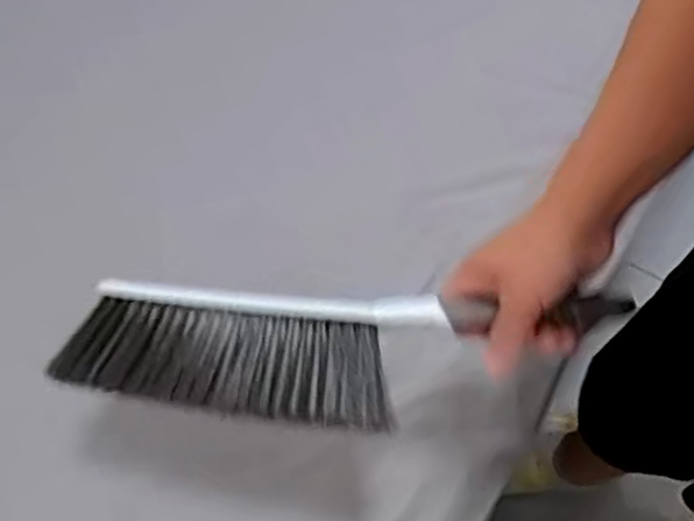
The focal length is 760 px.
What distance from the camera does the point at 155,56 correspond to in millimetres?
601

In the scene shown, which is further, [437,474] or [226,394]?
[437,474]

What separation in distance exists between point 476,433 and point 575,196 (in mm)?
259

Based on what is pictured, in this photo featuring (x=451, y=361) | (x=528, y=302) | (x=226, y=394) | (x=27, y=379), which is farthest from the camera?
(x=27, y=379)

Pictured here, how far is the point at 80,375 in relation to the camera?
20.61 inches

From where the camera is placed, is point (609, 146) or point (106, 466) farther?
point (106, 466)

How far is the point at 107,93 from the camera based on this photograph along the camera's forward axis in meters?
0.616

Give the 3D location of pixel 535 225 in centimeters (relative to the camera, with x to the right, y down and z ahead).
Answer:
(10.8, -2.0, 43.0)

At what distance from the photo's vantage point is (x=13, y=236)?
2.226 ft

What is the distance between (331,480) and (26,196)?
1.133ft

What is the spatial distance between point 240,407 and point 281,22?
0.341m

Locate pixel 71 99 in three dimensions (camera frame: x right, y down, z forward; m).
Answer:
(-0.211, -0.124, 0.606)

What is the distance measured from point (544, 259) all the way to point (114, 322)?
0.950 feet

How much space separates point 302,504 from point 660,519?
0.620 m

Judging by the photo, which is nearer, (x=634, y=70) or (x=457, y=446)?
(x=634, y=70)

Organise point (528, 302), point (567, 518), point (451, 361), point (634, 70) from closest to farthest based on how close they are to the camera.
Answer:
point (634, 70) < point (528, 302) < point (451, 361) < point (567, 518)

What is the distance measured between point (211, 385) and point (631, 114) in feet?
1.018

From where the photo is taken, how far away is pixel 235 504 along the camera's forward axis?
0.604 meters

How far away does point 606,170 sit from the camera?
398 mm

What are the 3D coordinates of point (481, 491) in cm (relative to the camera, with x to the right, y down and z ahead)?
(10.6, 18.0, 59.5)

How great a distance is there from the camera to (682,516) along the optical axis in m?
0.994

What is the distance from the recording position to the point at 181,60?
61.9cm

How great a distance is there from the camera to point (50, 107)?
2.004 feet
